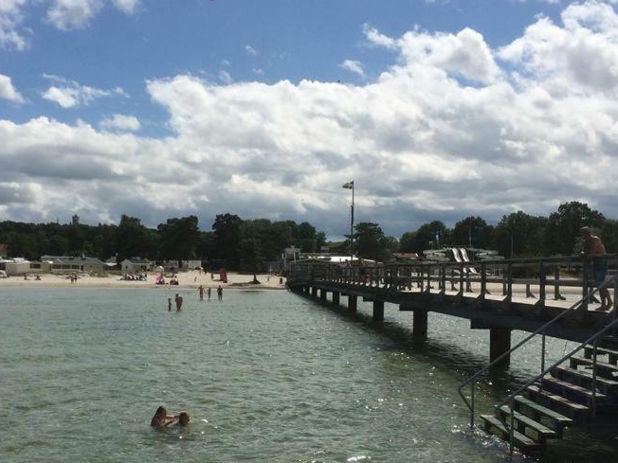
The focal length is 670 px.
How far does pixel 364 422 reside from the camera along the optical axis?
1384 cm

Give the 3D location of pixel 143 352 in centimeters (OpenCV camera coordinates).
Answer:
(-642, 472, 2540)

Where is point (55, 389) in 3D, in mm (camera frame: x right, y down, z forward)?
(-6725, 4202, 17098)

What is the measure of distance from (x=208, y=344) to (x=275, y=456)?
18.4 metres

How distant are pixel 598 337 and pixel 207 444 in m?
6.90

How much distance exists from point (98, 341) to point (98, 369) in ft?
29.1

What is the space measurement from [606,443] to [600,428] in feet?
6.20

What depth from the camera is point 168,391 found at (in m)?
17.1

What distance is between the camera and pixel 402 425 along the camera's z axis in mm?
13611

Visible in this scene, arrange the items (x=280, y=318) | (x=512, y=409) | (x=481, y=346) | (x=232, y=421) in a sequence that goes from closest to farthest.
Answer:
(x=512, y=409), (x=232, y=421), (x=481, y=346), (x=280, y=318)

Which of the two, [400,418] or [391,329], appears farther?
[391,329]

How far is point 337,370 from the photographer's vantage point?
69.3ft

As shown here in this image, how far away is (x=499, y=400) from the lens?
16.6 m

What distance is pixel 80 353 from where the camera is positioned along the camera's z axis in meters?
24.7

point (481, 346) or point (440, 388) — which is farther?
point (481, 346)

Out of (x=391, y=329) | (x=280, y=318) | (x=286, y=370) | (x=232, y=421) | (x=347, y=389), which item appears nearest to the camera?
(x=232, y=421)

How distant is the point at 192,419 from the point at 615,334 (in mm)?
8284

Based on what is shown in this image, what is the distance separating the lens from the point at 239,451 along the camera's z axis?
1138 cm

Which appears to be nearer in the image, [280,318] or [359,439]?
[359,439]

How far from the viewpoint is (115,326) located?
122 feet

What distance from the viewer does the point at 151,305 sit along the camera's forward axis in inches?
2267

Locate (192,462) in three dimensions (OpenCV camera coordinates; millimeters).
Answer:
(-1899, 3798, 10676)

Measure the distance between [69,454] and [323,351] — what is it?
15842 millimetres
